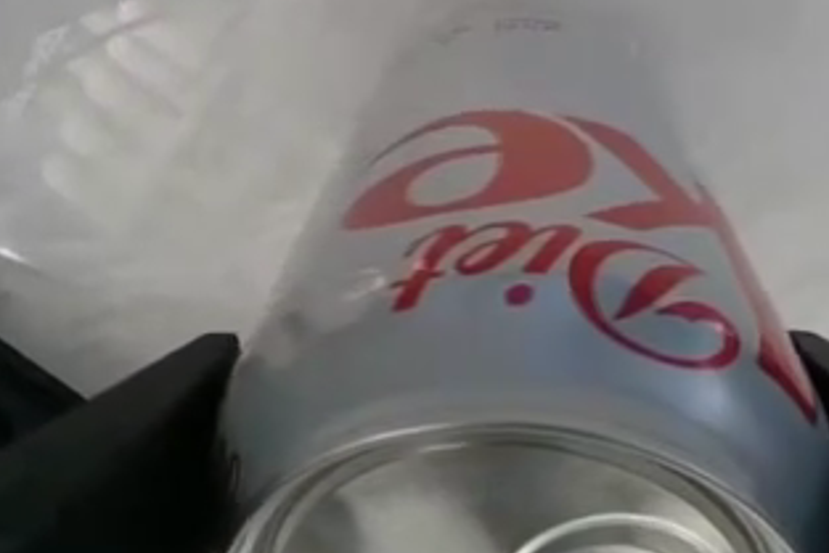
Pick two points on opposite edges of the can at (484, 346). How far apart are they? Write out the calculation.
Physical span ≈ 5.4 cm
Opposite edges: (247, 346), (793, 346)
Span in pixels = 793 − 247 = 546 px
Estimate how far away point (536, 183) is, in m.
0.090
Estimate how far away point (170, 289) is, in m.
0.216
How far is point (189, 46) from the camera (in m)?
0.186
